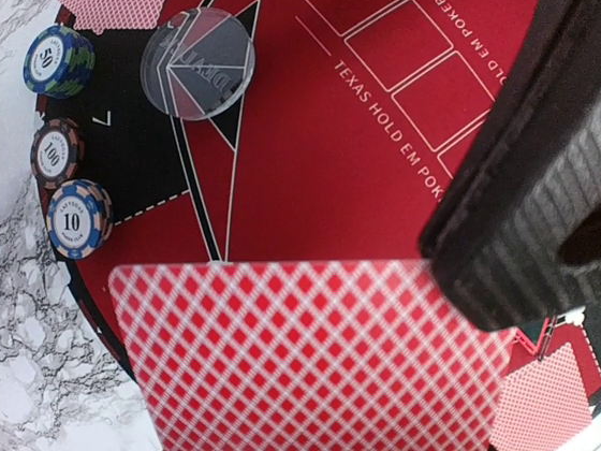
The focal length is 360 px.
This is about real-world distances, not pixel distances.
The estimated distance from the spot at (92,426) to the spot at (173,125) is 8.6 in.
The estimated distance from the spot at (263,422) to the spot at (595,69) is 2.7 in.
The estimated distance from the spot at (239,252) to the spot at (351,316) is 5.3 in.
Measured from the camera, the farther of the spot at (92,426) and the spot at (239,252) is the spot at (92,426).
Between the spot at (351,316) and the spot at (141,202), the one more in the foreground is the spot at (351,316).
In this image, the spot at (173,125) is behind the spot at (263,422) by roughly 4.8 in.
